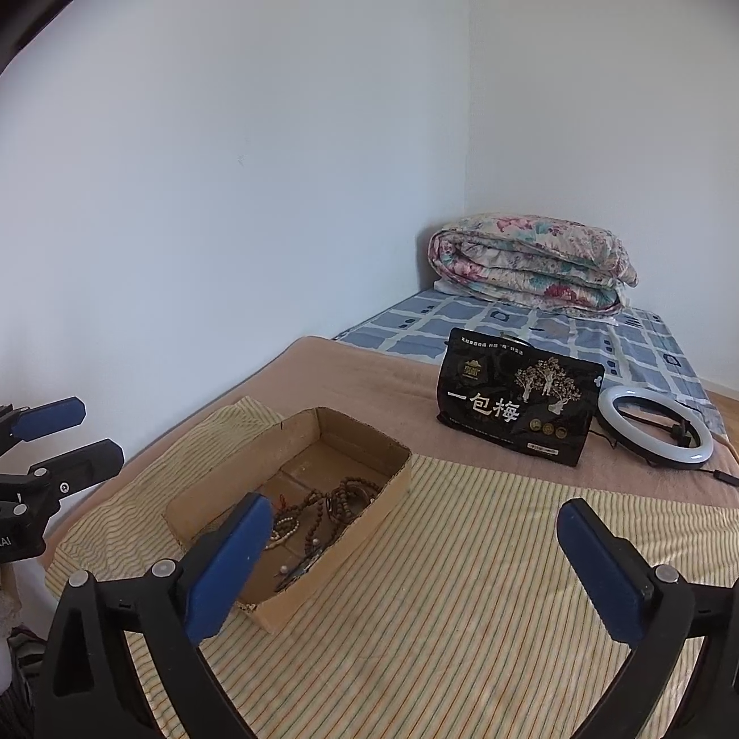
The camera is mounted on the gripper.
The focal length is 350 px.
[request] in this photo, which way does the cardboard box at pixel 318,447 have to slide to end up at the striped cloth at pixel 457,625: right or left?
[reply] right
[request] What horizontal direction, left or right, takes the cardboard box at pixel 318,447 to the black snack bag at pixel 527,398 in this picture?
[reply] right
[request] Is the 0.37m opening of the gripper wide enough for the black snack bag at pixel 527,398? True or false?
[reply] True.
